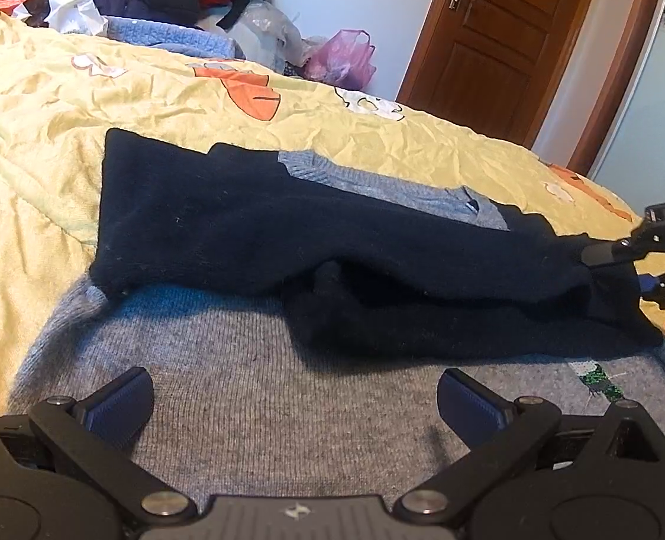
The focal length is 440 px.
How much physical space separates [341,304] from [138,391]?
8.6 cm

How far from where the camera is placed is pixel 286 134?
1.243 ft

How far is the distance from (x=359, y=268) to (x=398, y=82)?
7.410 feet

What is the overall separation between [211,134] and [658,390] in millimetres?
388

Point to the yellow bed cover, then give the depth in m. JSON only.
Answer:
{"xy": [7, 122], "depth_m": 0.238}

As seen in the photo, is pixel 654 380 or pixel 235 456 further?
pixel 654 380

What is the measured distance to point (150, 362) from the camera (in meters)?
0.142

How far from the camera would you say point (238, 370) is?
0.507 feet

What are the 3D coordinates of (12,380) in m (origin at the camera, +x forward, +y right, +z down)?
(0.117, -0.107, 0.038)

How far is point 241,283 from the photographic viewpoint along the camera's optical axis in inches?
7.11

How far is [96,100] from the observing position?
304mm

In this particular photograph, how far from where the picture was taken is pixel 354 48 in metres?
1.778

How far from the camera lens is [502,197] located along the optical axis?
449 millimetres

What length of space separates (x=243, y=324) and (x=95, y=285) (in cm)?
6.1

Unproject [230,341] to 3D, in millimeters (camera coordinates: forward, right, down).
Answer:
(163, -38, 27)

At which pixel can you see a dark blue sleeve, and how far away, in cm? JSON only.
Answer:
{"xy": [244, 228], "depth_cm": 20.0}

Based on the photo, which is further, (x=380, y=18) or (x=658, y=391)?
(x=380, y=18)

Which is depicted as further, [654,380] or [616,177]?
[616,177]

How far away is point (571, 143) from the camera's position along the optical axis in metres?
2.166

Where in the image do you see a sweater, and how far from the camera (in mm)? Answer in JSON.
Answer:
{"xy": [279, 394], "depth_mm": 153}
